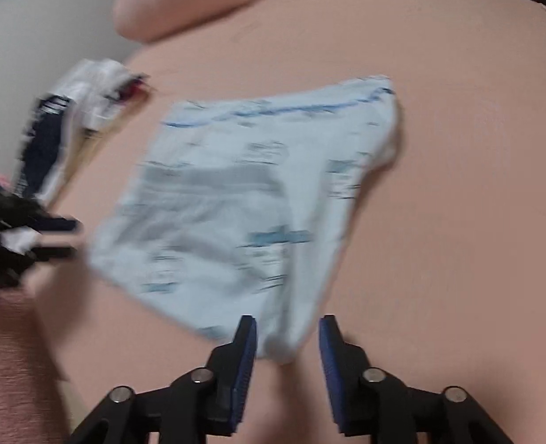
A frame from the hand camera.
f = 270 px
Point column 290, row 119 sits 8.5 inches from the camera.
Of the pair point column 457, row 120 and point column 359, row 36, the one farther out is point column 359, row 36.
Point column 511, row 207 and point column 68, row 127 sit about 24.6 inches from each other.
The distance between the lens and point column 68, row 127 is 15.3 inches.
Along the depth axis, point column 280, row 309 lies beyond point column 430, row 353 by 1.5 inches.
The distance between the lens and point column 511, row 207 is 5.1 inches.
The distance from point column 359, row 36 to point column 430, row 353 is 14.8 inches.
